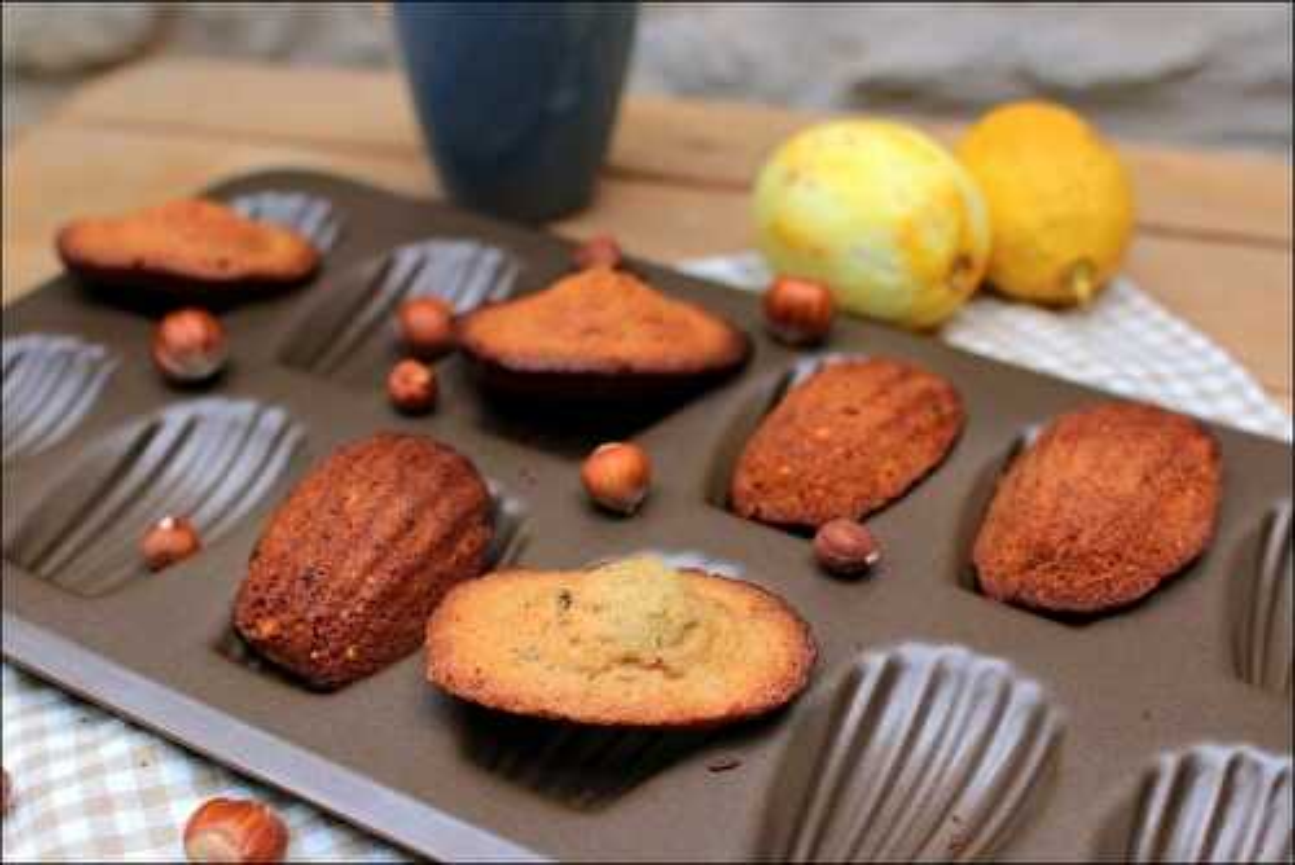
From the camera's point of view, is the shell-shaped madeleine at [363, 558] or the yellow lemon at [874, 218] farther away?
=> the yellow lemon
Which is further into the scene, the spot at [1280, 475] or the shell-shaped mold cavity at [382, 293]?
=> the shell-shaped mold cavity at [382, 293]
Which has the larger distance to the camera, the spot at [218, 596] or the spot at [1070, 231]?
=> the spot at [1070, 231]
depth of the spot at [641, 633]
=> 48.0 centimeters
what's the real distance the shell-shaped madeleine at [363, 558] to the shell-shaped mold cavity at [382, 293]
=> 14.3 centimeters
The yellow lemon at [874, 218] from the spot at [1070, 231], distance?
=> 5.8 centimeters
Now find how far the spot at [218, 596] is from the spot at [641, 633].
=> 9.6 centimeters
